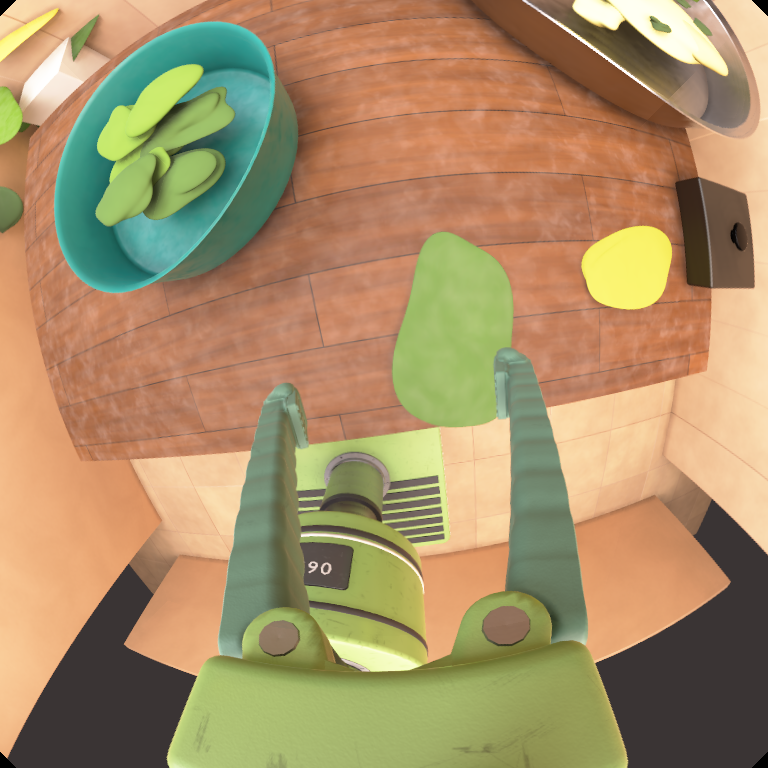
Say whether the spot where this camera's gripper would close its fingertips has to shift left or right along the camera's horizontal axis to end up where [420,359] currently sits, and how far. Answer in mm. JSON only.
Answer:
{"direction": "right", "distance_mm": 57}

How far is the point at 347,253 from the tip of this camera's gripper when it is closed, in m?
0.393

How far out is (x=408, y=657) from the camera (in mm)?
327

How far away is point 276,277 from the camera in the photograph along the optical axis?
0.553 meters

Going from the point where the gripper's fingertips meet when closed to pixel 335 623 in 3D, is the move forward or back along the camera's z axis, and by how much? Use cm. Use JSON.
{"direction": "forward", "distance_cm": 9.8}

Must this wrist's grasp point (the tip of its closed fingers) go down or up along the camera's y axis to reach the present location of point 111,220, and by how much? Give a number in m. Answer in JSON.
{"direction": "up", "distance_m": 0.297}

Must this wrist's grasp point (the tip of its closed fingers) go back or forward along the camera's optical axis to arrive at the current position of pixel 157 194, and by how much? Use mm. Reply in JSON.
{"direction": "forward", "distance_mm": 169}

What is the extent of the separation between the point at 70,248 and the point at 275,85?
1.614 feet

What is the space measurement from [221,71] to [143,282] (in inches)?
20.27

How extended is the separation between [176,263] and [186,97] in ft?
1.589

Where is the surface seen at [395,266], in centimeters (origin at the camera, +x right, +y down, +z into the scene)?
(2.0, -20.8, 54.3)

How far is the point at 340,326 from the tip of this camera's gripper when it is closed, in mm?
375

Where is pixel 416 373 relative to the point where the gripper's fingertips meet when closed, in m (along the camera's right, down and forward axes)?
(0.050, -0.024, 0.360)

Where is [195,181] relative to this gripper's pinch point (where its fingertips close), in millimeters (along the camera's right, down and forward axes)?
(-324, -343, 161)

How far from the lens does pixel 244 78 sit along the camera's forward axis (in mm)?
403

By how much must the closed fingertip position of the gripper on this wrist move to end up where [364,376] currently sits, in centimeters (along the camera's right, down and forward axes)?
(-4.7, -1.9, 37.7)

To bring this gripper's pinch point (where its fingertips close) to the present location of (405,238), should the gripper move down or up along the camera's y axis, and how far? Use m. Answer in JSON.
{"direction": "up", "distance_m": 0.262}

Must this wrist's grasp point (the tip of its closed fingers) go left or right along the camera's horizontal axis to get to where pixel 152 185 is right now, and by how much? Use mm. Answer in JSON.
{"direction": "left", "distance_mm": 406}

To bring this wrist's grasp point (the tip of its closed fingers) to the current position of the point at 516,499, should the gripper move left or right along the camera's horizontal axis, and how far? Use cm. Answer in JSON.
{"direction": "right", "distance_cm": 3.0}

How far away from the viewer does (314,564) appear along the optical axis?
1.393ft
